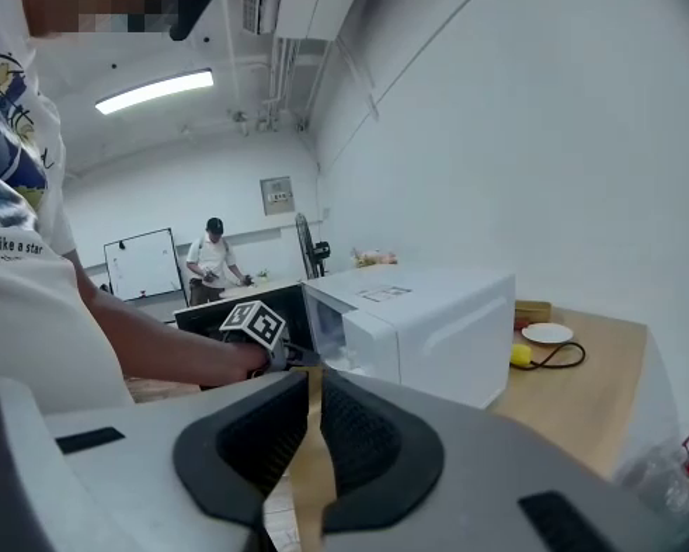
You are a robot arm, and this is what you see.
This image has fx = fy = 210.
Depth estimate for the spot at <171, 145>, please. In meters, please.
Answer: Looks like 2.23 m.
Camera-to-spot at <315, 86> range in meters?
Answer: I'd say 2.03 m.
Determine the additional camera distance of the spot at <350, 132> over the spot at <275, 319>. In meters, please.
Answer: I'd say 1.56 m.
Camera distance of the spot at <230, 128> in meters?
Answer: Roughly 2.49 m from the viewpoint.
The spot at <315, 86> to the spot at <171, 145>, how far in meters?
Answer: roughly 2.30 m
